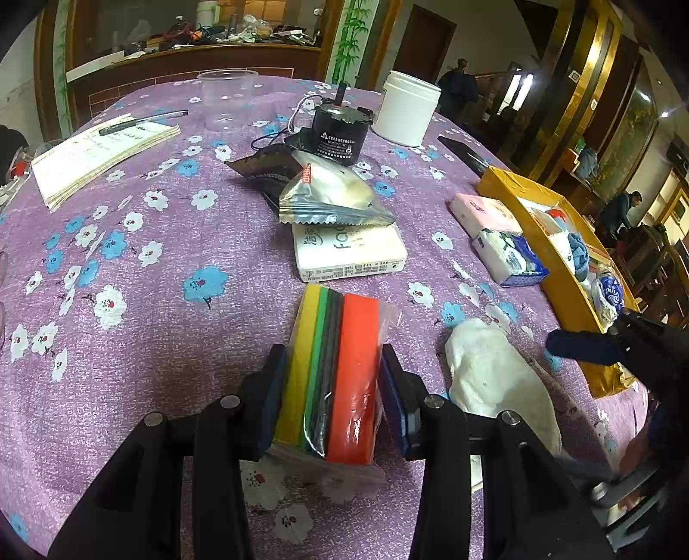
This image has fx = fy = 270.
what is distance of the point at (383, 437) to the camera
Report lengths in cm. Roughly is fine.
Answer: About 11 centimeters.
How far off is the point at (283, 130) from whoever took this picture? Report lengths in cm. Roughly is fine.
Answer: About 29 centimeters.
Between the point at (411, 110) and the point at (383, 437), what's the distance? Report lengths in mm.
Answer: Close to 381 millimeters.
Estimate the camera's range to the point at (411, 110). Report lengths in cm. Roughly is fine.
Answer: About 30 centimeters.
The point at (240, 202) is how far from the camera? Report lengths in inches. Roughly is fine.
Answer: It's roughly 8 inches from the lens.
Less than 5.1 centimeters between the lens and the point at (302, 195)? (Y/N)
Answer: N
